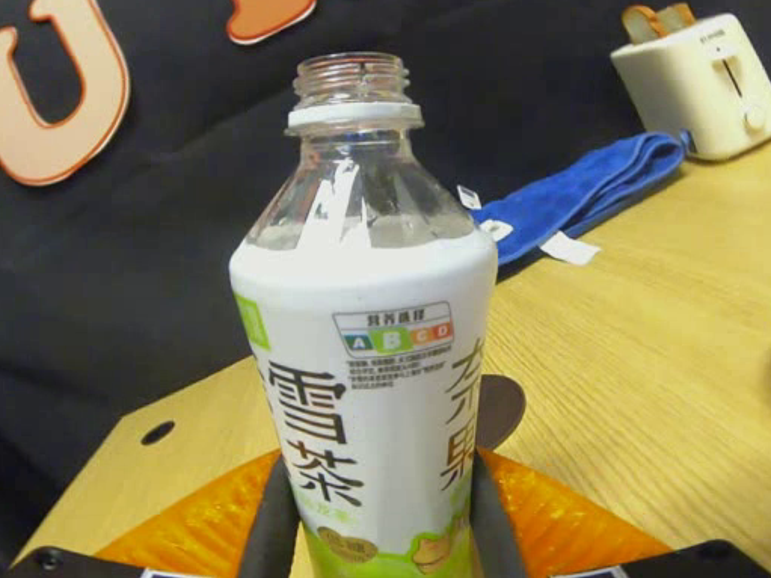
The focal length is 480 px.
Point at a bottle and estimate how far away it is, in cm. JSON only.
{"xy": [367, 261], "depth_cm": 8.6}
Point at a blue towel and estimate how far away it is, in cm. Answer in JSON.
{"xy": [534, 212], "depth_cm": 54.3}
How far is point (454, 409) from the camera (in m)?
0.101
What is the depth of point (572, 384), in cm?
28.6
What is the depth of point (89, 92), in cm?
52.0
